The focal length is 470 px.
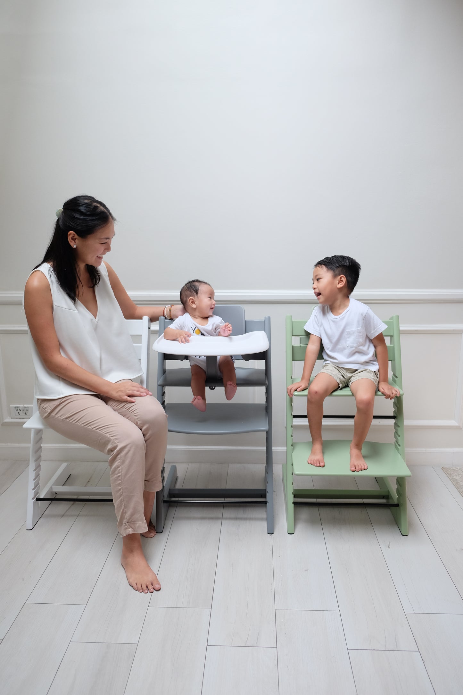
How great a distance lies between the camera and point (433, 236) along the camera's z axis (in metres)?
2.28

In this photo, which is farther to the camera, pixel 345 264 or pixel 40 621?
pixel 345 264

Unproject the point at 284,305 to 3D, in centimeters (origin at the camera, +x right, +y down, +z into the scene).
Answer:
(27, -21, 239)

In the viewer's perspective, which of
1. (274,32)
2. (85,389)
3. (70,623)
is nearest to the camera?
(70,623)

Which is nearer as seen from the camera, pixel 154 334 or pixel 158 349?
pixel 158 349

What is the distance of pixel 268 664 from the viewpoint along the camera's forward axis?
4.35 feet

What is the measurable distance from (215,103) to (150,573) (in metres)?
2.02

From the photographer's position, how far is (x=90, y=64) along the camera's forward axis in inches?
86.3

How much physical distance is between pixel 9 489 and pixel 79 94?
6.33 ft

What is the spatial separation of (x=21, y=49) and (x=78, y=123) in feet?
1.34

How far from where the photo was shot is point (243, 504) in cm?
213

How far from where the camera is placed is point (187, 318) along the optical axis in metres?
2.00

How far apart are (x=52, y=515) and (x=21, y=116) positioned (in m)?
1.87

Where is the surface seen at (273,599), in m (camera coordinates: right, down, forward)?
(0.14, 0.84, 1.58)

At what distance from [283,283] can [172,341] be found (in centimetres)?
79

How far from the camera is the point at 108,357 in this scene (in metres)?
1.87

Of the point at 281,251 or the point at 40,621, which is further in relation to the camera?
the point at 281,251

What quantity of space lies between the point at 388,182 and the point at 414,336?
0.77 meters

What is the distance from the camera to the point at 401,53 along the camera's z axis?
2.13 m

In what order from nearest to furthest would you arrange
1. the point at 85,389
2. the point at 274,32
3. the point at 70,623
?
the point at 70,623 < the point at 85,389 < the point at 274,32

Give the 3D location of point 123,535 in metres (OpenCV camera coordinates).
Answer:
(-0.39, 0.67, 1.68)

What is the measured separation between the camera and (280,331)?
241cm

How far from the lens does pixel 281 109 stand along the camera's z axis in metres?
2.19
